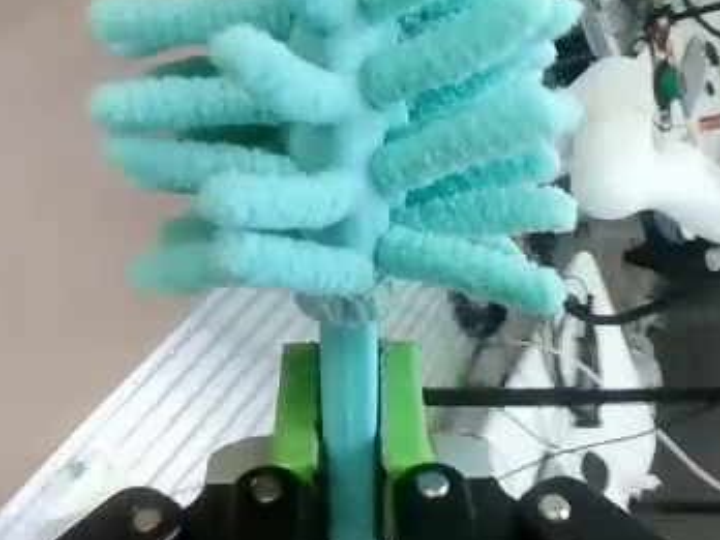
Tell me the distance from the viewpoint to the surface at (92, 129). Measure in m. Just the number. 0.722
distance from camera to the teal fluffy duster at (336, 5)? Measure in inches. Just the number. 3.9
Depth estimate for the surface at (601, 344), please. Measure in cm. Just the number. 145.3
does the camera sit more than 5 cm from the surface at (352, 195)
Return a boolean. true
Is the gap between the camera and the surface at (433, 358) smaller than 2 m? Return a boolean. true
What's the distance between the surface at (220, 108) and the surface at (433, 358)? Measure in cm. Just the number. 114.6
